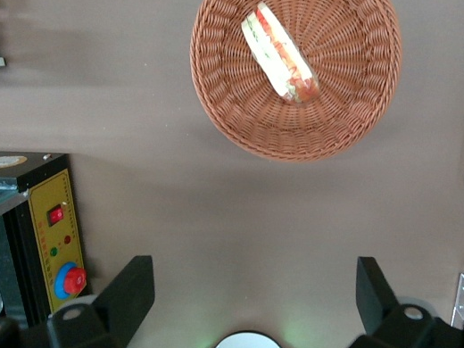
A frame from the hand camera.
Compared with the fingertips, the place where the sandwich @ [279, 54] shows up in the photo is higher.
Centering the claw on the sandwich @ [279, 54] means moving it 0.009 meters to the right and 0.126 meters up.
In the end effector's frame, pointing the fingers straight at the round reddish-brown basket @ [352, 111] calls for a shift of 0.120 meters to the right and 0.051 meters up.
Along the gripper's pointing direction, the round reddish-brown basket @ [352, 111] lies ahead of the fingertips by 0.380 meters.
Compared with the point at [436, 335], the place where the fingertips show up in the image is higher.
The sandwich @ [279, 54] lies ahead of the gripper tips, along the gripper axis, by 0.298 meters.
